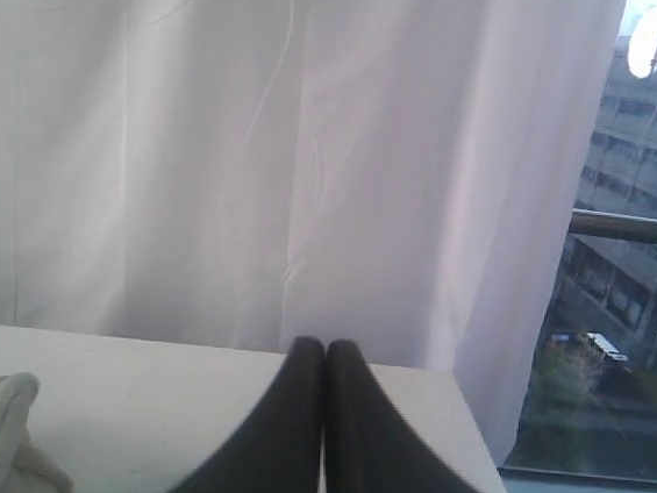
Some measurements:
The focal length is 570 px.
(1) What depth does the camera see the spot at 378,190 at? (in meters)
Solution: 0.847
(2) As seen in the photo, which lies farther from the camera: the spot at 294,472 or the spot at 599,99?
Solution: spot at 599,99
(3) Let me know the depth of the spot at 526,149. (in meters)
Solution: 0.819
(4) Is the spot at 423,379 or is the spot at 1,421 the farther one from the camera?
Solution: spot at 423,379
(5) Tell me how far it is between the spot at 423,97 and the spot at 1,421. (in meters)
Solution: 0.635
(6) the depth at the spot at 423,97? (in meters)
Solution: 0.805
